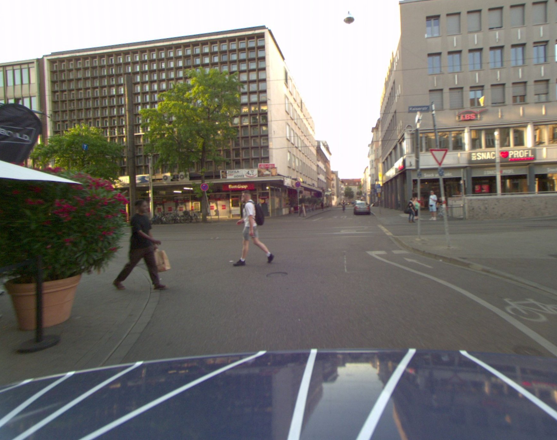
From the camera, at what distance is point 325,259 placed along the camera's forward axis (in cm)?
802

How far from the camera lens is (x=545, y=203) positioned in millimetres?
15351

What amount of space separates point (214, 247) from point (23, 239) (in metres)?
8.46

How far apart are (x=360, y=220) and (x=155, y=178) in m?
20.4

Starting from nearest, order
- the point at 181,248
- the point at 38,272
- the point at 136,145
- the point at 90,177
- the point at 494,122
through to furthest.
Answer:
the point at 38,272
the point at 181,248
the point at 494,122
the point at 90,177
the point at 136,145

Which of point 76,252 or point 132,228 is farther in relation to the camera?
point 132,228

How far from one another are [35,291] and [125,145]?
30999 millimetres

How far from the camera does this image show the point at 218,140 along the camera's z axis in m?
25.2

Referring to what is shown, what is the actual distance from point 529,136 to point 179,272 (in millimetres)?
28245

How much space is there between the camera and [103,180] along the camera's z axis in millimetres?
26206

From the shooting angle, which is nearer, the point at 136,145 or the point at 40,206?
the point at 40,206

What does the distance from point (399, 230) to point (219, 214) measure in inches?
767

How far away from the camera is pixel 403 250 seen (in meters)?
8.58

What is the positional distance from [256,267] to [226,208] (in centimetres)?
2233

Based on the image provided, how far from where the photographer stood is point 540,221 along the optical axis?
47.1 feet

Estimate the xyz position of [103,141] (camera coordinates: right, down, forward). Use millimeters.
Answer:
(-15372, -7064, 27894)

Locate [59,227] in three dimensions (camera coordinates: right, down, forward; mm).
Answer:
(-2466, 78, 3695)

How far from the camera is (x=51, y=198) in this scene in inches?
150

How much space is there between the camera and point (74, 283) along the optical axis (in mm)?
4220

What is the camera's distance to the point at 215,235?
653 inches

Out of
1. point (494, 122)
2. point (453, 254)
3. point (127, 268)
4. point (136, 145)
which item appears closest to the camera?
point (127, 268)

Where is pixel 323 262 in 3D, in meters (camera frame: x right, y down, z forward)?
(1.23, 1.11, 7.57)

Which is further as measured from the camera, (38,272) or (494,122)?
(494,122)
